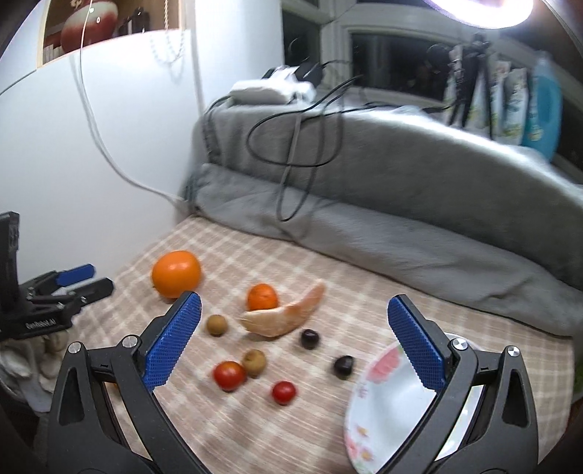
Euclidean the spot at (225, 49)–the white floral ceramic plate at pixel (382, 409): 0.648 metres
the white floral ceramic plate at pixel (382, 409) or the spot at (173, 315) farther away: the white floral ceramic plate at pixel (382, 409)
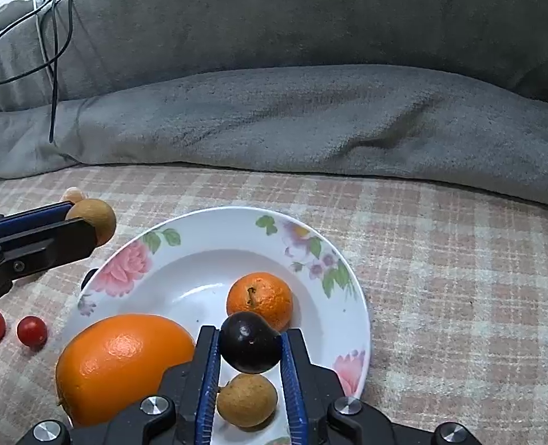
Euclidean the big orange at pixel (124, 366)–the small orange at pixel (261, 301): 0.076 metres
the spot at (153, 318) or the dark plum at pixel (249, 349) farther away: the spot at (153, 318)
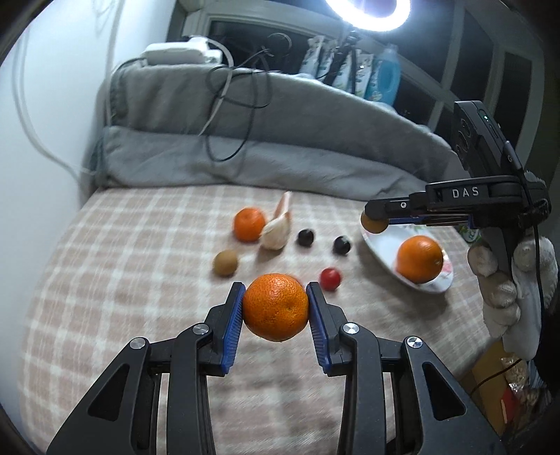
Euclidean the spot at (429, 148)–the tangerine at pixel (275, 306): 0.563 metres
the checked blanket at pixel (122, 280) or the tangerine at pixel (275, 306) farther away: the checked blanket
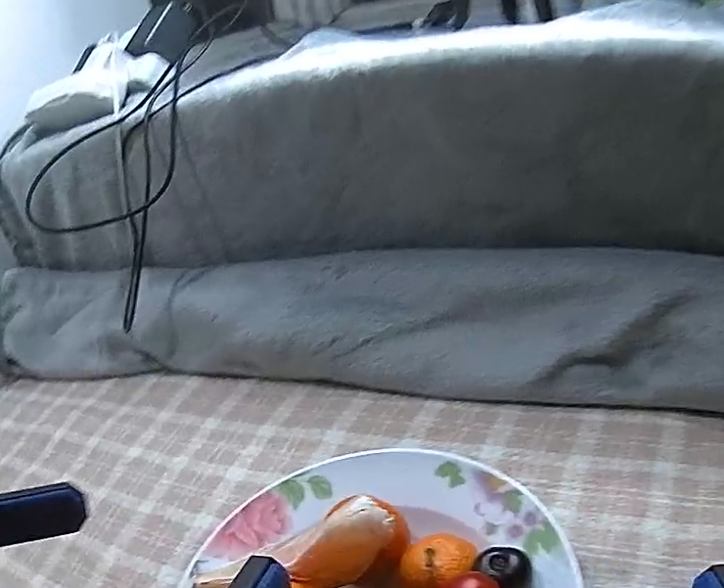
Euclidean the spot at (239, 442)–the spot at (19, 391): 0.309 metres
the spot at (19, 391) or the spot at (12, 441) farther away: the spot at (19, 391)
